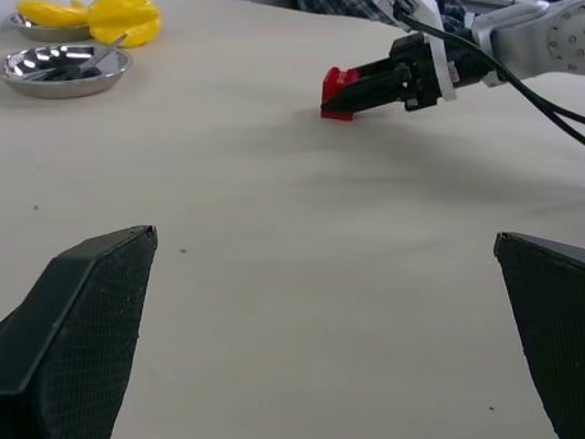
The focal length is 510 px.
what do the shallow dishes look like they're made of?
they look like shiny metal, probably stainless steel.
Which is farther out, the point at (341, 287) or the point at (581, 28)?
the point at (581, 28)
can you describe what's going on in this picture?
a robot arm with a black gripper is reaching in from the upper right and touching or holding a small red object on a pale tabletop. some round dishes and bright yellow objects sit at the upper left. the dark jaws of the camera's own gripper show at the left and right edges.
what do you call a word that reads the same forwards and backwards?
it's called a palindrome, like "level".
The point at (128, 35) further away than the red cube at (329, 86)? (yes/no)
yes
